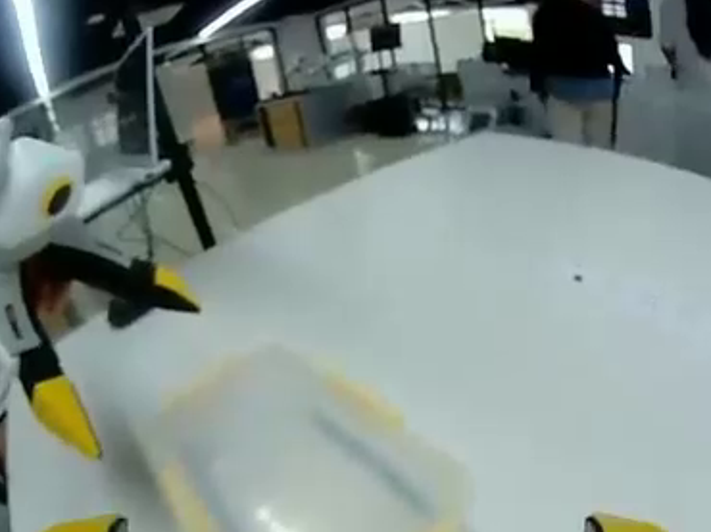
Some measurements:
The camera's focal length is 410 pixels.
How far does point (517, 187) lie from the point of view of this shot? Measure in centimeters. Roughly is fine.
~65 cm
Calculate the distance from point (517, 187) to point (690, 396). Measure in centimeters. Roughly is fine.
~48 cm
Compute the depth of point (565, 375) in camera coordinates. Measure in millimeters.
~275 mm
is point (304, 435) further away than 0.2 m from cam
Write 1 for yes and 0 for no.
1
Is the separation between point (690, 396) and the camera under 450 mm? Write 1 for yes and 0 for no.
1
